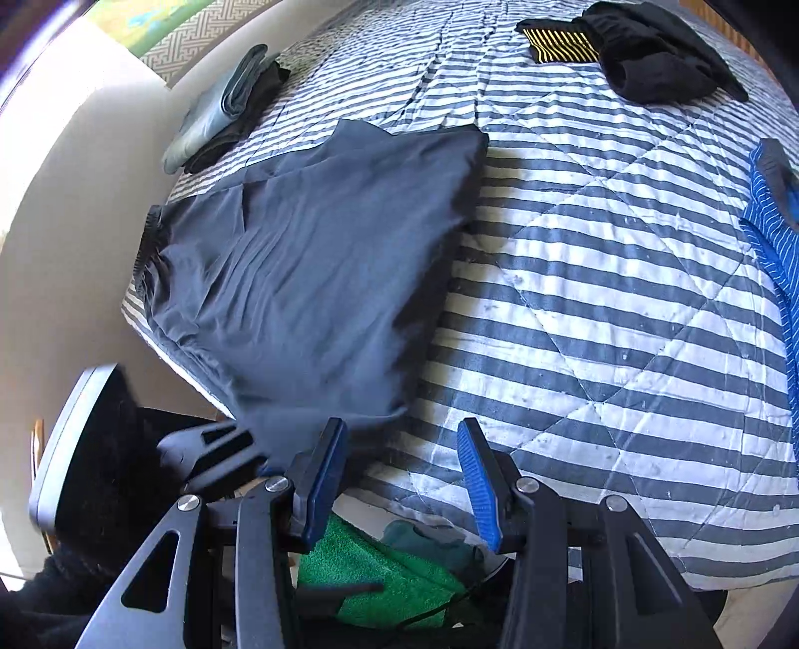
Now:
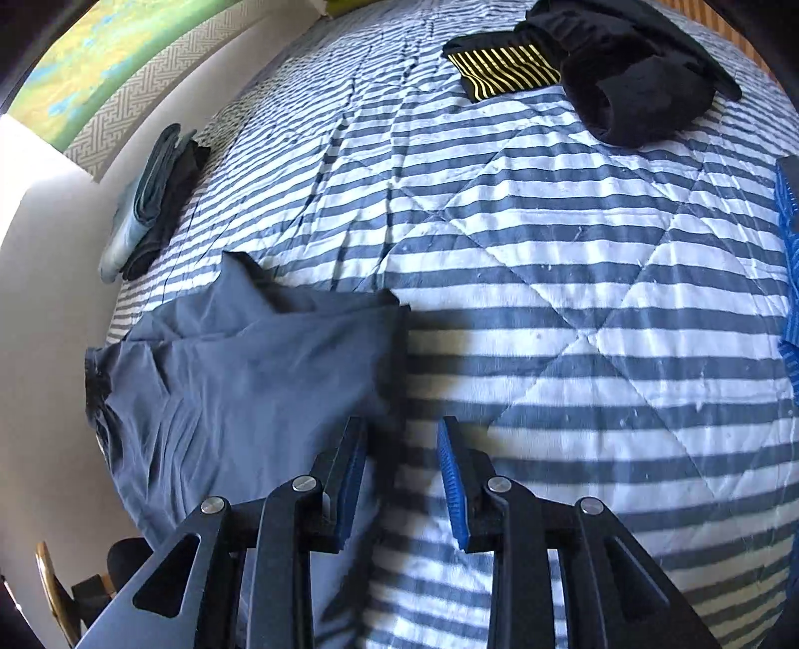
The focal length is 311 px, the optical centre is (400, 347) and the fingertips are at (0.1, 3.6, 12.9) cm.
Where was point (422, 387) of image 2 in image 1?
[495, 193]
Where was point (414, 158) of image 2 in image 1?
[494, 87]
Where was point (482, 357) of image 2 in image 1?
[536, 181]
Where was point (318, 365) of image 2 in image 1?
[430, 156]
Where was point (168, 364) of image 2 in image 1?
[257, 197]
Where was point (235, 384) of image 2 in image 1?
[340, 189]
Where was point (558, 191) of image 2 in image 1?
[587, 116]
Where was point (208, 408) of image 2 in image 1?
[301, 217]
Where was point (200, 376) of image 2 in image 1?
[296, 196]
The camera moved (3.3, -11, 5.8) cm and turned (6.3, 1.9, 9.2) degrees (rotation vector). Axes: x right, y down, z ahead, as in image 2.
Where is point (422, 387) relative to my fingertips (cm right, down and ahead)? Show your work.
Match in image 1: (495, 193)
Lens distortion: too large to triangulate
Depth by eye ≈ 13.9 cm
Right of the camera = (x - centre x) × depth / focal length = (422 - 400) × 13.9 / 311 = 1.0 cm
Down from the camera = (y - centre y) × depth / focal length = (387 - 347) × 13.9 / 311 = 1.8 cm
Offset = (right, down, depth) - fingertips = (1.0, 1.8, 13.9) - (0.1, 3.6, 12.9) = (0.9, -1.8, 1.0) cm
Between the fingers? maybe
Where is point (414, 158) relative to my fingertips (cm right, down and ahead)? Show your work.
Match in image 1: (494, 87)
Lens distortion: too large to triangulate
Depth by eye ≈ 18.1 cm
Right of the camera ≈ 0.9 cm
Down from the camera ≈ -12.7 cm
Offset = (right, down, depth) - fingertips = (0.9, -12.7, 18.1) - (0.1, 3.6, 12.9) = (0.8, -16.3, 5.2) cm
Between the fingers? no
